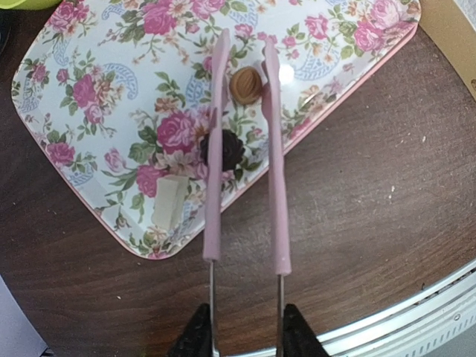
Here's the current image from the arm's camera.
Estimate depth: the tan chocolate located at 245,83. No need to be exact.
approx. 6 inches
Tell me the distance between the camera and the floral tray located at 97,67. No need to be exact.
approx. 6 inches
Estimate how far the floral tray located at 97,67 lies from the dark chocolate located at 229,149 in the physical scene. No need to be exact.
approx. 5 inches
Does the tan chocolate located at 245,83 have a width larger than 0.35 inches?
yes
